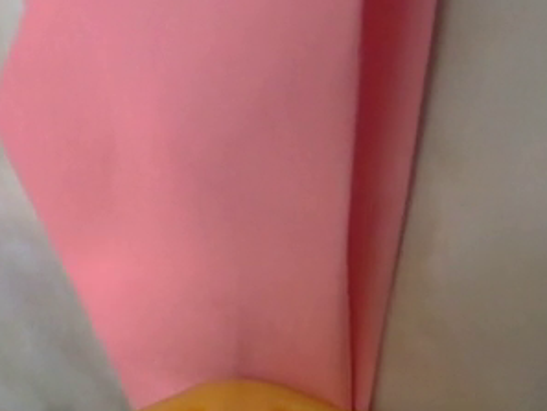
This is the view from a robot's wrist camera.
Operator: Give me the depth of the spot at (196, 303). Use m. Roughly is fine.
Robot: The camera is 0.09 m from the spot at (196, 303).
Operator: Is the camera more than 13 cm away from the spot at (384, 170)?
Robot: No.
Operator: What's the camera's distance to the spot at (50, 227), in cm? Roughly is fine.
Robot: About 10 cm.
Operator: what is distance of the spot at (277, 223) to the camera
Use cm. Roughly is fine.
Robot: Around 7 cm.
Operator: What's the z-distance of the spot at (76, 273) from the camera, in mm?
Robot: Estimated at 105 mm.
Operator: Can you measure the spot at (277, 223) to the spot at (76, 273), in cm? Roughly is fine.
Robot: About 4 cm apart.
